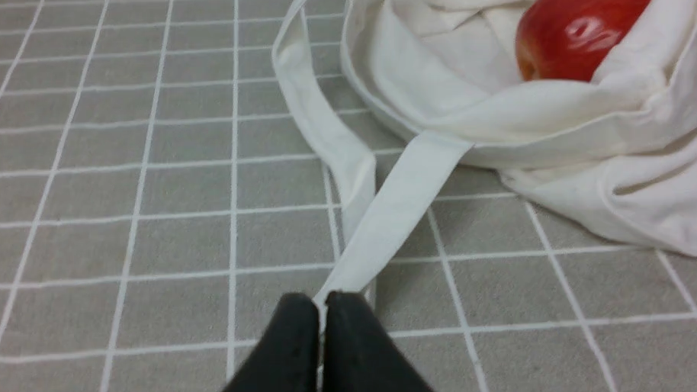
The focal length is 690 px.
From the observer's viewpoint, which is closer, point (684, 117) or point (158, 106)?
point (684, 117)

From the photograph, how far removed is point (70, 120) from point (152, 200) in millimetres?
87

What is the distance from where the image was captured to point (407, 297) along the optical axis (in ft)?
0.972

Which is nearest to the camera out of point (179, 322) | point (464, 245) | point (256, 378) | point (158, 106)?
point (256, 378)

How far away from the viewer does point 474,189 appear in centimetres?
34.9

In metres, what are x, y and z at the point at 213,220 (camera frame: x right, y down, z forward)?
(-0.065, 0.012, 0.326)

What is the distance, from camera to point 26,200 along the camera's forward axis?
1.086ft

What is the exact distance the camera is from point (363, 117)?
1.275ft

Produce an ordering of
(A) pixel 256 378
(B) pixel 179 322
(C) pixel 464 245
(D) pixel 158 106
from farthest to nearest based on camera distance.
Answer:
(D) pixel 158 106 > (C) pixel 464 245 > (B) pixel 179 322 > (A) pixel 256 378

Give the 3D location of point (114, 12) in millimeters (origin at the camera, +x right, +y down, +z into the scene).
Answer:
(-165, -129, 473)

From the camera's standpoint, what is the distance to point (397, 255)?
315mm

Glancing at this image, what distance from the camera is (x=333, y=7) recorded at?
487 mm

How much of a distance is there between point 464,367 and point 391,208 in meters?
0.070

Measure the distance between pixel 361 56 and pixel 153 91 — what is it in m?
0.126

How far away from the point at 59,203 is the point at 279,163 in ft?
0.362

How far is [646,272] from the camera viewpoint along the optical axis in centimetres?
31.2

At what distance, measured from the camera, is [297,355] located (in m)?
0.093

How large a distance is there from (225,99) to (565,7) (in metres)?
0.191

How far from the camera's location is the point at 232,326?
28.1cm

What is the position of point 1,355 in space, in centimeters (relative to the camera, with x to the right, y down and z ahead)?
(-13.6, 6.3, 26.7)

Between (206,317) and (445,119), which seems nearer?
(206,317)

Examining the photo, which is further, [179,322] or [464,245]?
[464,245]

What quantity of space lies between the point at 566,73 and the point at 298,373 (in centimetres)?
29.0
